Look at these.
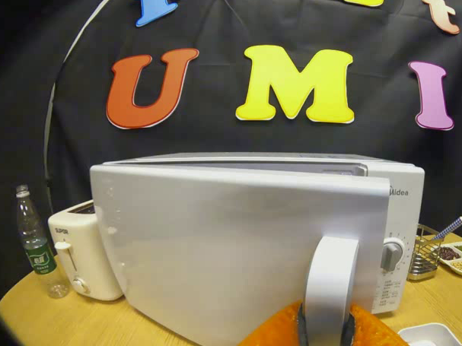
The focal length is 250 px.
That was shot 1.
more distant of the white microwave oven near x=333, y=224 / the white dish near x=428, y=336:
the white dish
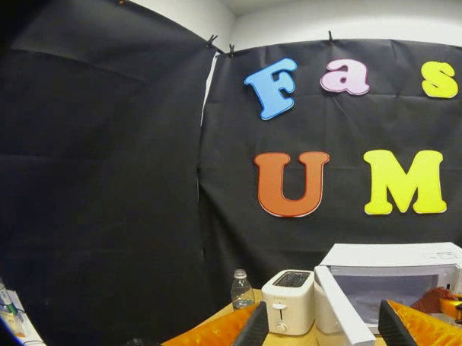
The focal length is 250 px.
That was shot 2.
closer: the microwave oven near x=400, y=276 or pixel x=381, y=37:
the microwave oven near x=400, y=276
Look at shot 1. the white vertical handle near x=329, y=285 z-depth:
3.9 in
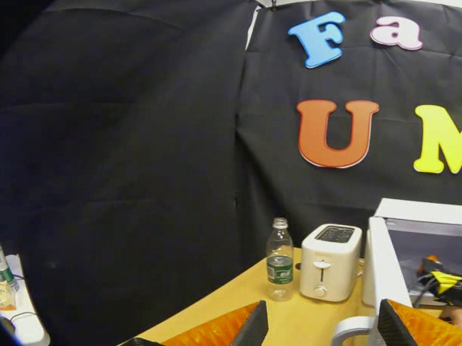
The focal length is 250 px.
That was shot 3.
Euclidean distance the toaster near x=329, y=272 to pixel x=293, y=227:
17.5 in
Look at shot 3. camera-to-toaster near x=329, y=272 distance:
17.2 in
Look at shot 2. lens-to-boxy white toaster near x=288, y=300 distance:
19.2 in
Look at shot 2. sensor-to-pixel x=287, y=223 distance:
36.0 in
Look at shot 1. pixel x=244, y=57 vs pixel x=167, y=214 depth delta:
19.5 in
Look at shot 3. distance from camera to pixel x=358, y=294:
17.7 in
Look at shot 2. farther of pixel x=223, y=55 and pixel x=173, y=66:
pixel x=223, y=55
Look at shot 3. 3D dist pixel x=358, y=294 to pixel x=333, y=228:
8.3 in
